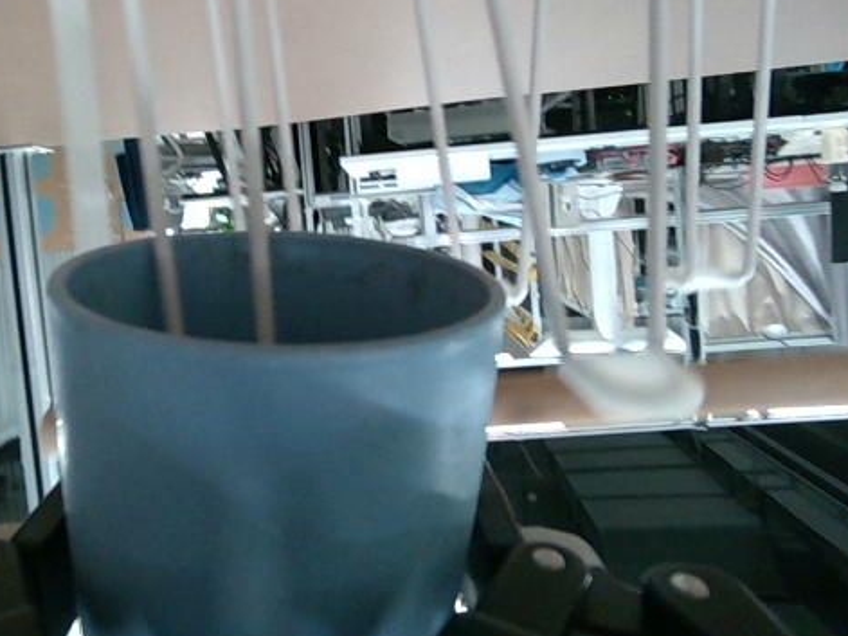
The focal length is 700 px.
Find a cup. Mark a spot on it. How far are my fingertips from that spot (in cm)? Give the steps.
Where the fingertips would meet: pixel (282, 502), depth ~ 16.4 cm
Cup: pixel (270, 499), depth ~ 11.4 cm
Forward = object depth - fingertip depth = 11.4 - 16.4 = -5.0 cm
Right of the fingertips ~ 0.1 cm
Down from the fingertips ~ -1.9 cm
Straight-line distance = sqrt(forward**2 + right**2 + down**2) = sqrt((-5.0)**2 + 0.1**2 + (-1.9)**2) = 5.3 cm
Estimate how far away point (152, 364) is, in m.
0.112
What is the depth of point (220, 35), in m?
0.447
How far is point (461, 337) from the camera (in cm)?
11.7
